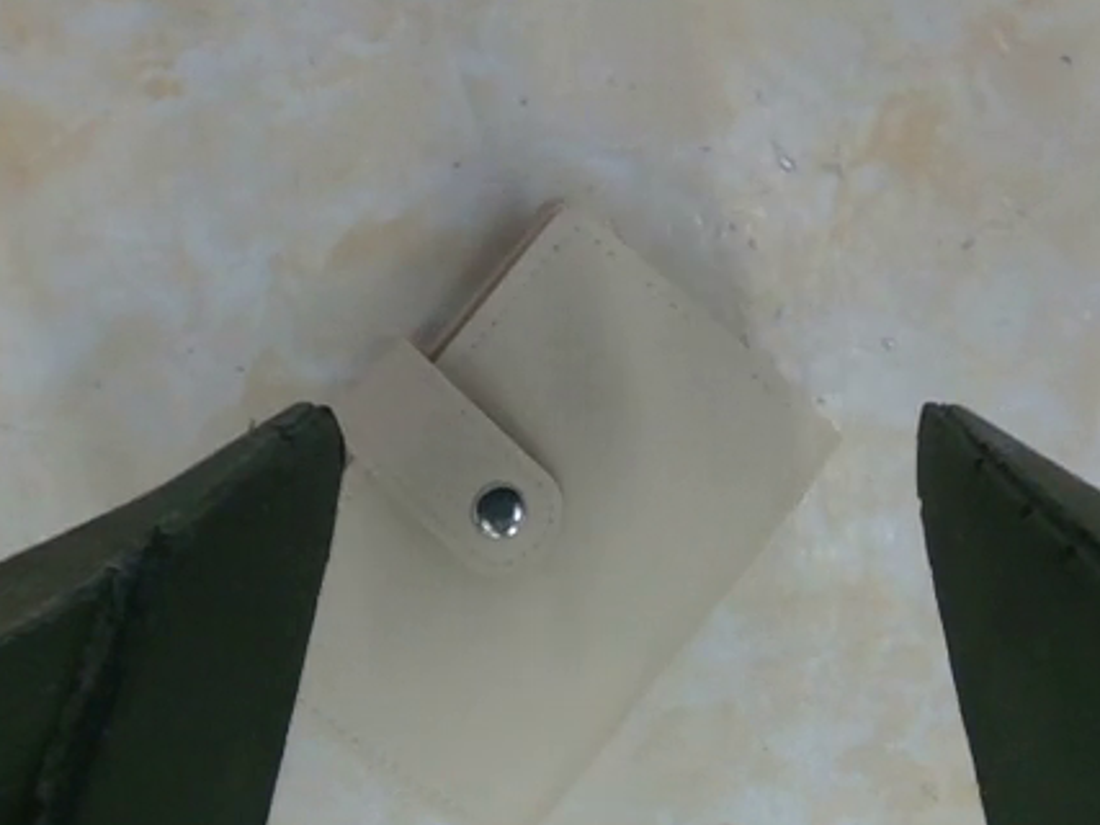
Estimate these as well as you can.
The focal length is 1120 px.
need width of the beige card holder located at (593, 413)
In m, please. 0.101
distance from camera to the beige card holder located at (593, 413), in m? 0.207
